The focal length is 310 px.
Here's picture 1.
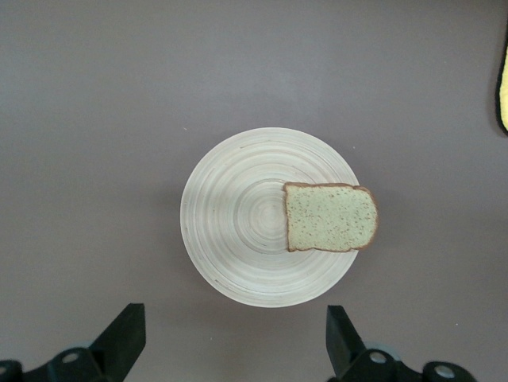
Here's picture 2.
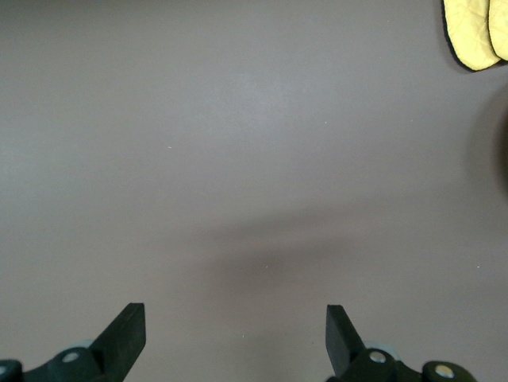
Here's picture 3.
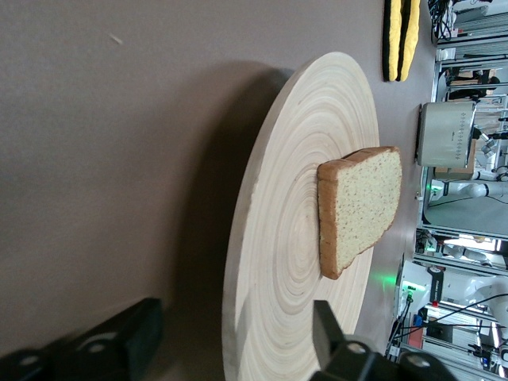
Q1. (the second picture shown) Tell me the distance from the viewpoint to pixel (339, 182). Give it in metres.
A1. Approx. 0.546 metres.

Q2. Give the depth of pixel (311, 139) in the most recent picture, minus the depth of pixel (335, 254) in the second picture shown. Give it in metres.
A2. -0.324 metres.

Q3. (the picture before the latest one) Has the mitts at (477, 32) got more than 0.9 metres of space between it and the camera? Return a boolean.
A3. False

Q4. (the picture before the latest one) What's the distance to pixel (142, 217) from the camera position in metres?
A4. Approx. 0.576 metres.

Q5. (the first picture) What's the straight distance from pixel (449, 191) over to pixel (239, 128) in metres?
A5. Approx. 0.369 metres.

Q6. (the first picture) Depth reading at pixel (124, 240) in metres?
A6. Approx. 0.545 metres.

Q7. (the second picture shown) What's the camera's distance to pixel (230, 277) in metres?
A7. Approx. 0.583 metres.

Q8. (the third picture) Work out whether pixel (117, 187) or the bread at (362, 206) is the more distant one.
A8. The bread at (362, 206).

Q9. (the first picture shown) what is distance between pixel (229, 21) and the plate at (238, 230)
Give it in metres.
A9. Approx. 0.335 metres.

